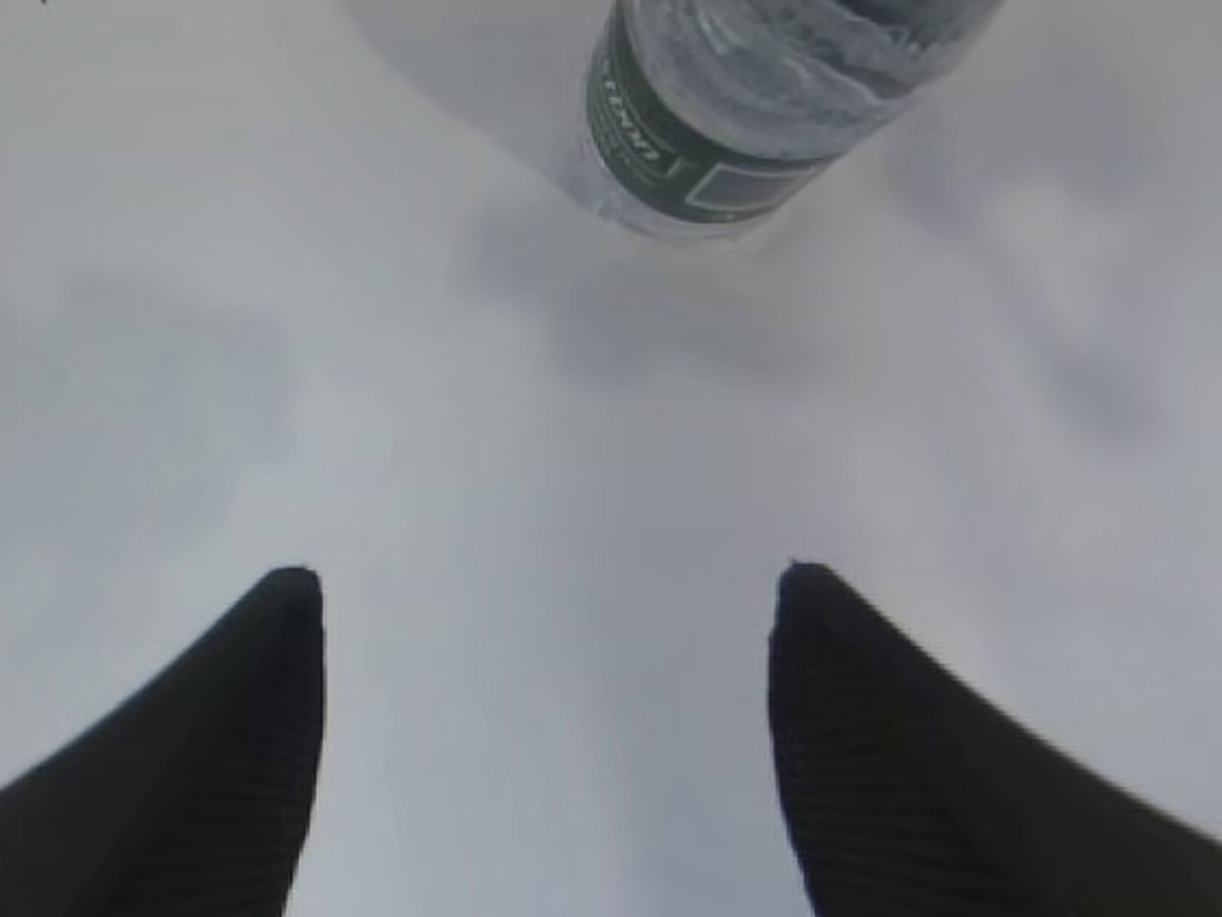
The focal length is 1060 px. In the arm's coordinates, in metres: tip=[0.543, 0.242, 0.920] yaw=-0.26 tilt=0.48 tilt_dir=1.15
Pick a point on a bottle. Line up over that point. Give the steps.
Bottle: at (791, 7)
Going straight down, the gripper lands at: (492, 554)
Error right in the picture ≈ 0.036 m
Error up in the picture ≈ 0.086 m
Picture right, in the arm's axes = (cos(yaw), sin(yaw)) = (cos(-0.26), sin(-0.26)) = (0.966, -0.257)
Picture up, in the arm's axes = (-sin(yaw), cos(yaw)) = (0.257, 0.966)
Move = error right × picture right + error up × picture up = 0.036 × (0.966, -0.257) + 0.086 × (0.257, 0.966) = (0.057, 0.074) m
Target = tip + move = (0.543, 0.242) + (0.057, 0.074) = (0.600, 0.316) m
Length of the move = √(0.057² + 0.074²) = 0.093 m
Lined up before moving (within 0.02 m)? 0.093 ≥ 0.02, so no
